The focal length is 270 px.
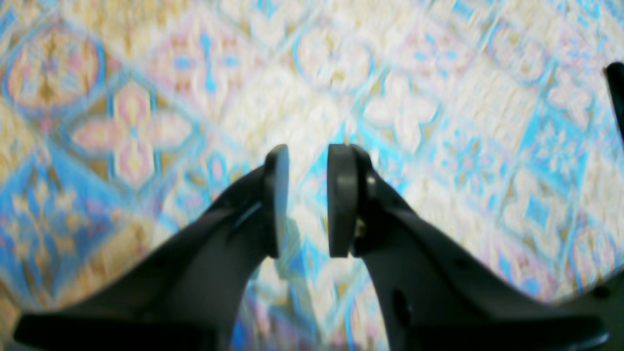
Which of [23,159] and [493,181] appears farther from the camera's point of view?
[493,181]

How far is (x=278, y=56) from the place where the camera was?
0.835 ft

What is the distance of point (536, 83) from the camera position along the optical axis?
319 mm

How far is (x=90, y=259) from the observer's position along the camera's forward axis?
0.190 meters

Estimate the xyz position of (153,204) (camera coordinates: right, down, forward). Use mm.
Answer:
(-127, 20, 206)

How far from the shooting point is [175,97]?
0.750 ft

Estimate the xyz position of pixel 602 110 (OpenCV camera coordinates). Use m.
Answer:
(0.364, -0.087, 0.331)

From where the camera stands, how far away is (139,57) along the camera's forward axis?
0.233m

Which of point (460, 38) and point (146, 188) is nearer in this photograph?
point (146, 188)

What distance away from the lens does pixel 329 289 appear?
216mm

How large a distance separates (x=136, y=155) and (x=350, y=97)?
0.640ft

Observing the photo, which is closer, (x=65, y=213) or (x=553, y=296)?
(x=65, y=213)

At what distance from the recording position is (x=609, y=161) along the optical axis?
1.022 feet

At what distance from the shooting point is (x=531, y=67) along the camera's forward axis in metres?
0.324

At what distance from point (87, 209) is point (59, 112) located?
0.282 ft

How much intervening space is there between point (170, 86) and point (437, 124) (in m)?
0.259

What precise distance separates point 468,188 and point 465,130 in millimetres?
63

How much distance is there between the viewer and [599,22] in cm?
37.0

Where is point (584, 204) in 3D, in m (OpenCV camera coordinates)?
(0.298, 0.029, 0.290)

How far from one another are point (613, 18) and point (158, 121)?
2.041 ft

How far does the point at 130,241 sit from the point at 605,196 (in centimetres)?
48.3
